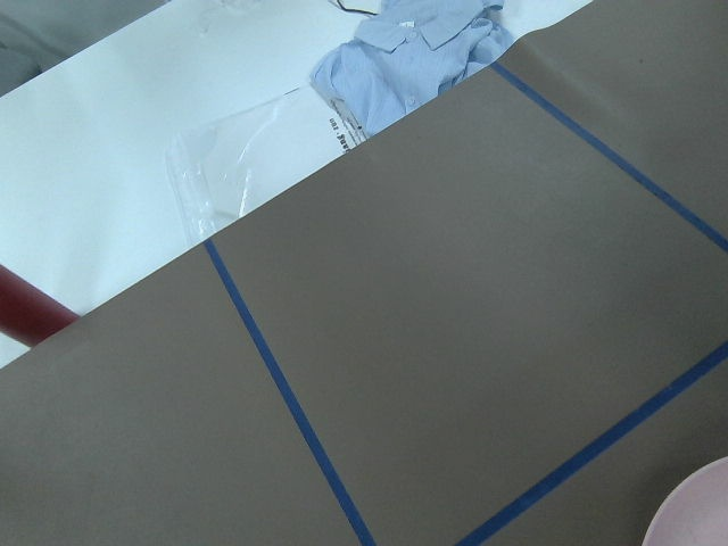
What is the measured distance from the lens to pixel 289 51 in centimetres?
89.3

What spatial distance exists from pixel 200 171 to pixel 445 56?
0.396 metres

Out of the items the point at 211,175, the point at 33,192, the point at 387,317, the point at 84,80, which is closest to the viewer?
the point at 387,317

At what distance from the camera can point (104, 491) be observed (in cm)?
48.3

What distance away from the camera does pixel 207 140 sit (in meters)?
0.822

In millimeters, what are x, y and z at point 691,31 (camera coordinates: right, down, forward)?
(377, -283, 608)

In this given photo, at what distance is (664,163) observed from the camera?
1.738ft

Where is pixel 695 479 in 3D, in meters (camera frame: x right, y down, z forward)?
(0.236, 0.145, 0.376)

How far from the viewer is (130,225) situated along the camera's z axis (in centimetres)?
76.8

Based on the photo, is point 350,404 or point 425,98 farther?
point 425,98

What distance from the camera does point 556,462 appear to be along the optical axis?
41.8 centimetres

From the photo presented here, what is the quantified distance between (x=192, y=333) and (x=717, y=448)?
47.3cm

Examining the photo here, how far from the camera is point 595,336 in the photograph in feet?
1.510

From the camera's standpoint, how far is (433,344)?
486 mm

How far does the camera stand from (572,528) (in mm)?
395

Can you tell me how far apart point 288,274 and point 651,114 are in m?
0.422

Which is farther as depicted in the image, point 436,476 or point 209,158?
point 209,158

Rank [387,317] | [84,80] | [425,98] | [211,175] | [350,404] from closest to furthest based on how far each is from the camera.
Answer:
[350,404] < [387,317] < [425,98] < [211,175] < [84,80]

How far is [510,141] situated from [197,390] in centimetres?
41.9

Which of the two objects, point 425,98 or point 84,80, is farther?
point 84,80

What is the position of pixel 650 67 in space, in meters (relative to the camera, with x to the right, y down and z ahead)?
(0.321, -0.235, 0.593)

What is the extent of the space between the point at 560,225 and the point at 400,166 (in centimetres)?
18.4

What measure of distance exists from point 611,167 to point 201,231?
1.710ft
